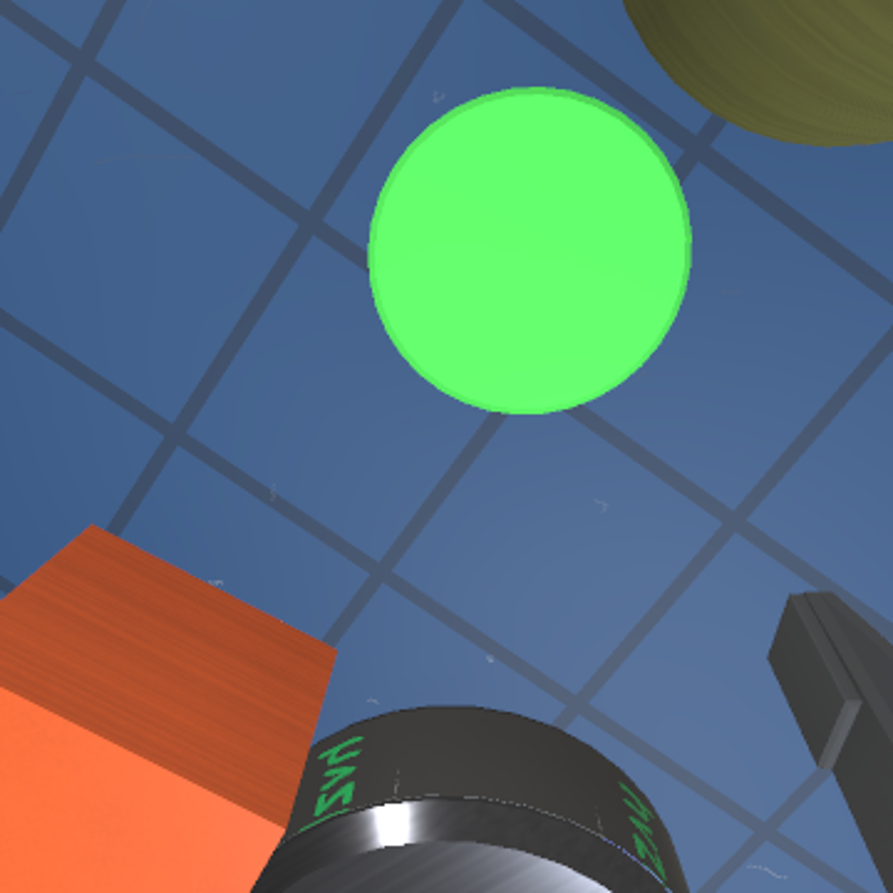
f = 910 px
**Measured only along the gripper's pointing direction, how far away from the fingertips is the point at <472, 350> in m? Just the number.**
0.028

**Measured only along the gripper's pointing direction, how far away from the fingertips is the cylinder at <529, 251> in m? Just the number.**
0.032

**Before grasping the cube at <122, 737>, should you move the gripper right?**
no

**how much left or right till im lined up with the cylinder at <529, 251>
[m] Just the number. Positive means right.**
+0.018

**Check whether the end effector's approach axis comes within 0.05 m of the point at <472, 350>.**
yes

